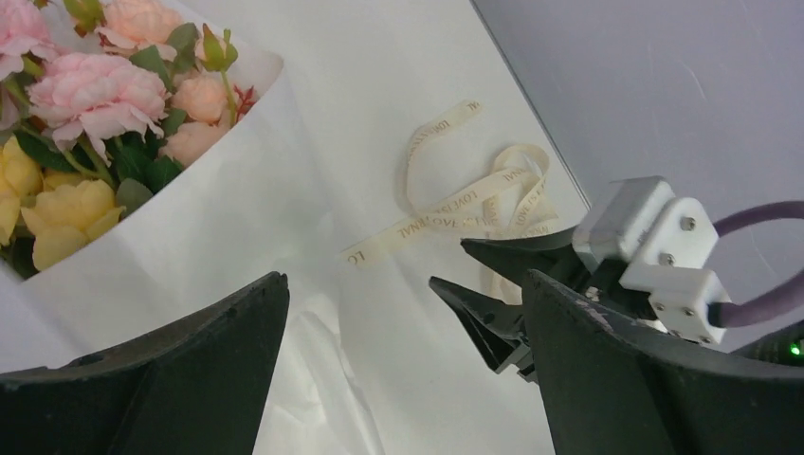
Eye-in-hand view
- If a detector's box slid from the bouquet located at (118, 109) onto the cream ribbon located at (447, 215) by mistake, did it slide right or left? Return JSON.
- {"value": "right"}
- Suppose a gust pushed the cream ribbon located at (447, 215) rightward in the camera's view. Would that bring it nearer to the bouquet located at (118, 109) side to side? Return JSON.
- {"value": "no"}
